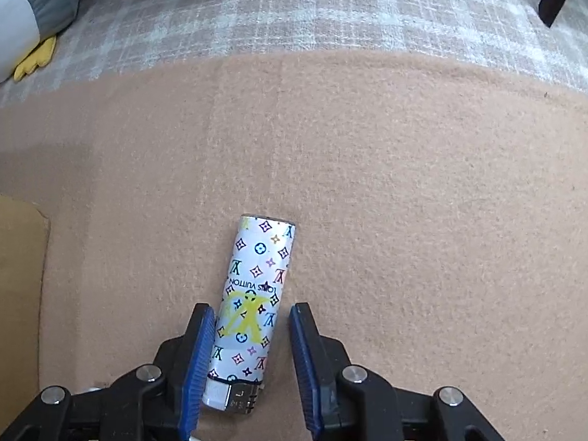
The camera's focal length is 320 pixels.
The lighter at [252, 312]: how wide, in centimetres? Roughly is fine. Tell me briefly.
A gripper closing on the lighter at [252, 312] needs an opening of about 2 cm.
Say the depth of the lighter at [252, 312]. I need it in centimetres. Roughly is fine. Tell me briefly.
From where the picture was taken, the lighter at [252, 312] is about 12 cm away.
